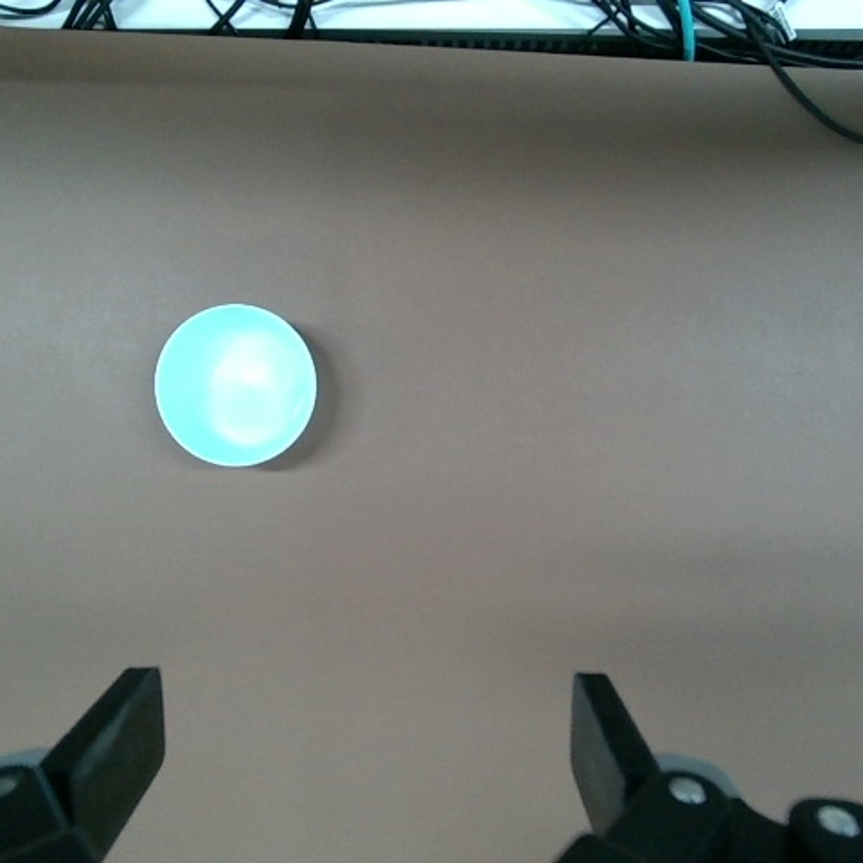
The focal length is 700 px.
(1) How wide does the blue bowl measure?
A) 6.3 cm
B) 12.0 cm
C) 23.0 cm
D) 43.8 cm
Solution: B)
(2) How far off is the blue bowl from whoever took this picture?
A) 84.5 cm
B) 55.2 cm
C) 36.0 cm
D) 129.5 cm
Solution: B)
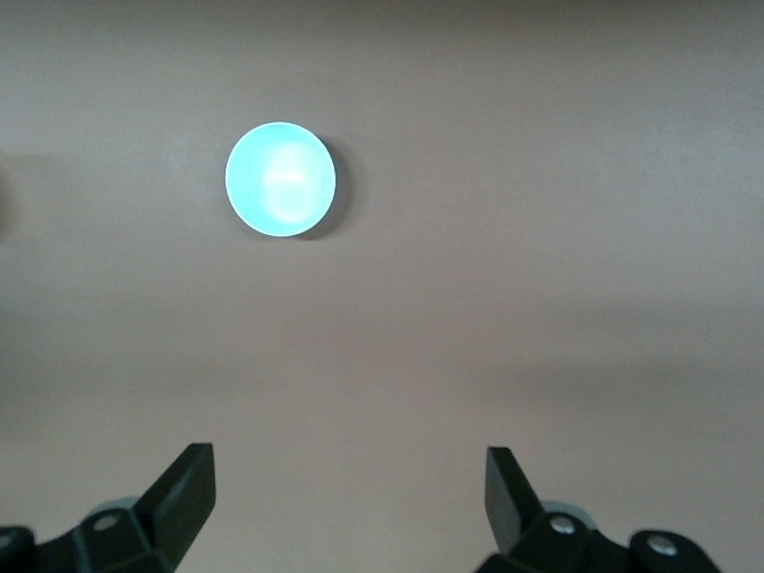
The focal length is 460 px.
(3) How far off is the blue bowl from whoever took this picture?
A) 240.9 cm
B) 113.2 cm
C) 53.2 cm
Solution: C)
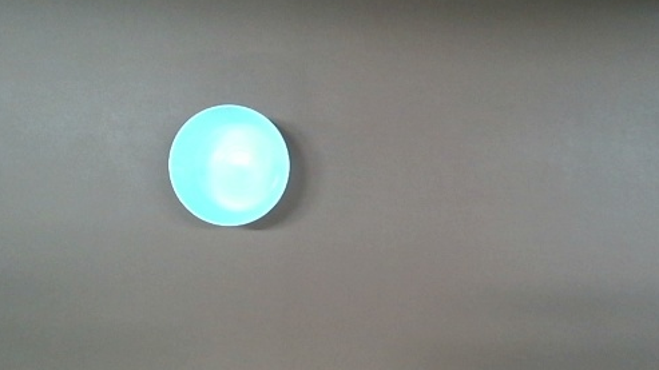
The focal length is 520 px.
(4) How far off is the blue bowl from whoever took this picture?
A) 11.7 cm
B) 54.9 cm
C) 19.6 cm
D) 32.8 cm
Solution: B)
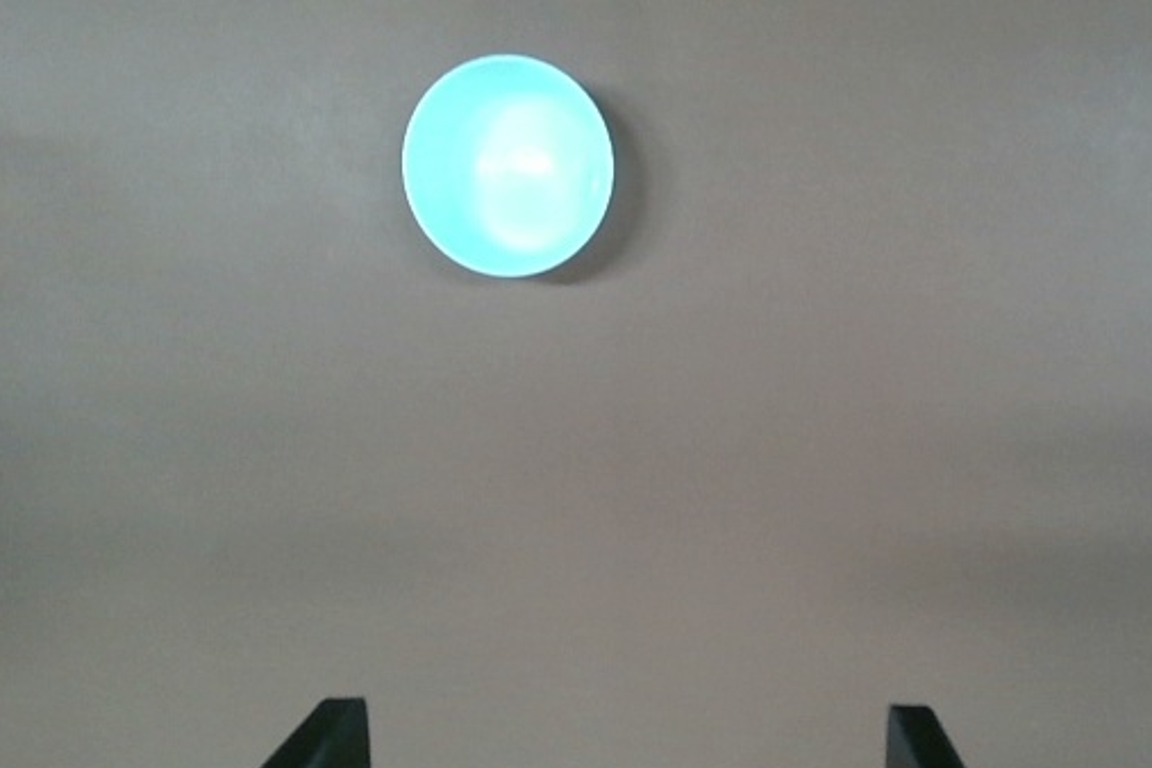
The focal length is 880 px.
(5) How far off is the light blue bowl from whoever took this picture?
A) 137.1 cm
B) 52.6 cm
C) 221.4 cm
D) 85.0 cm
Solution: B)
